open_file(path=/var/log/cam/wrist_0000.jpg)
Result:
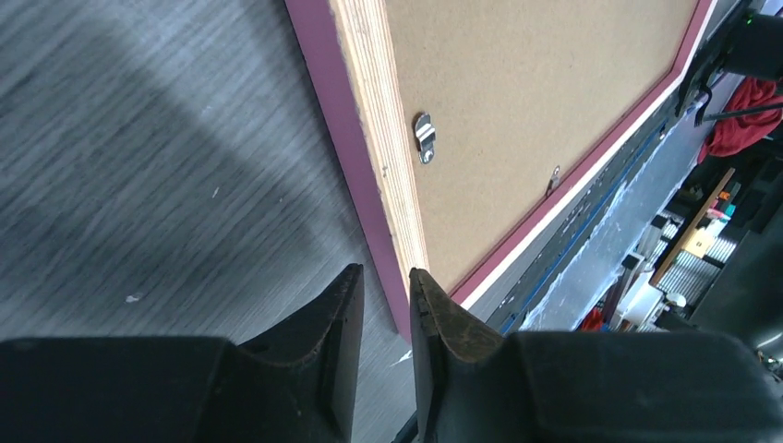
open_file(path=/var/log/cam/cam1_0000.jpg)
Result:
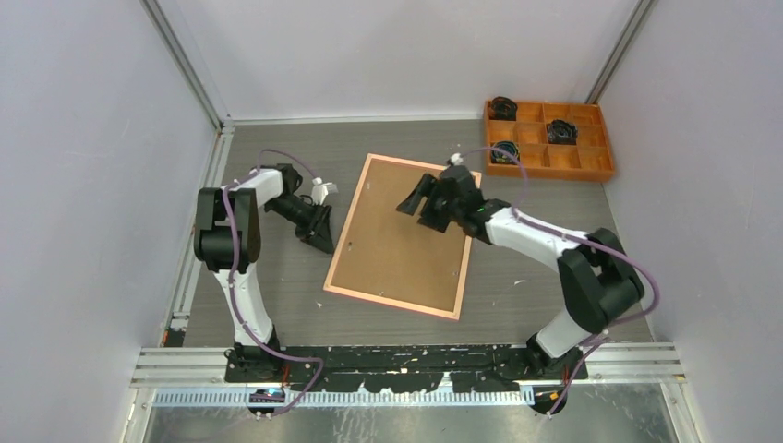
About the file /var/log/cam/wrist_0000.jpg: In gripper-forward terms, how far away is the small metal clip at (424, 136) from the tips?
I'd say 4.2 centimeters.
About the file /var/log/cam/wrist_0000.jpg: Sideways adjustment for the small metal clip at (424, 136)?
1.5 centimeters to the right.
